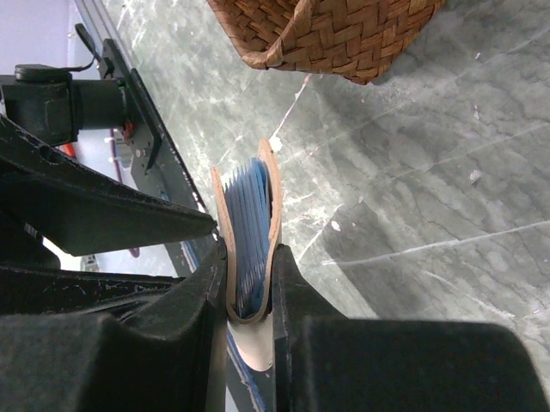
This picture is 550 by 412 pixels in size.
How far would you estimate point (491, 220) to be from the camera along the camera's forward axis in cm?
17.3

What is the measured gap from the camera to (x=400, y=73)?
0.639 feet

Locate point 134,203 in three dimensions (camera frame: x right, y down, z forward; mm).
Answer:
(-62, -1, 162)

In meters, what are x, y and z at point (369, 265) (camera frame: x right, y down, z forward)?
(0.059, 0.037, 0.232)

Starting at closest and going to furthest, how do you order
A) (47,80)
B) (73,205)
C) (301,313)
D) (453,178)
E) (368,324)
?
1. (368,324)
2. (301,313)
3. (73,205)
4. (453,178)
5. (47,80)

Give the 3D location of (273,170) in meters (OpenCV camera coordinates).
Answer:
(-0.001, -0.015, 0.156)

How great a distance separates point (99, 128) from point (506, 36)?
1.480 ft

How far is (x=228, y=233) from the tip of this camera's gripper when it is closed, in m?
0.016

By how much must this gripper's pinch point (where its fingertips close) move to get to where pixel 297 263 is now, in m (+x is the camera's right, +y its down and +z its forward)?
(0.025, 0.026, 0.137)

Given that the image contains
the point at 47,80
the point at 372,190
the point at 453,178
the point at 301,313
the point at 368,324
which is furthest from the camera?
the point at 47,80

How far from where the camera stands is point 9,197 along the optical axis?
130 millimetres

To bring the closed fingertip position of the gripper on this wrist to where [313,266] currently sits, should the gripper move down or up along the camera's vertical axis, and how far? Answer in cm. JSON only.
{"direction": "down", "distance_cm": 2.6}

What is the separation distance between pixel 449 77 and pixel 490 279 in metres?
0.098

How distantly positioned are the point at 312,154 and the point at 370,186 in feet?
0.167

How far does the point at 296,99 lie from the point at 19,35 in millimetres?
628

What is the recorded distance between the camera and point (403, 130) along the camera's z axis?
19.9cm

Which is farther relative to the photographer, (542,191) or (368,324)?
(542,191)

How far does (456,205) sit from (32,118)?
41.9cm

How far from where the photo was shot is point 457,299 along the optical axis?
0.631 feet

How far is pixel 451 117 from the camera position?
178 mm

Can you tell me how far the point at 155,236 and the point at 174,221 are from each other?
0.016 meters

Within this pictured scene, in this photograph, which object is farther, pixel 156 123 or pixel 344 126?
pixel 156 123

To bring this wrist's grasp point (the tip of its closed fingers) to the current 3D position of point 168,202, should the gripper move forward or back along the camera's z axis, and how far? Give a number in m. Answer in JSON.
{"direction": "forward", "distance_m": 0.027}

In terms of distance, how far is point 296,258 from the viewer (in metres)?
0.286

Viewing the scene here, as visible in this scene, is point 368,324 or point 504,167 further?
point 504,167

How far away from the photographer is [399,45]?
0.588 ft

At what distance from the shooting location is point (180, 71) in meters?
0.378
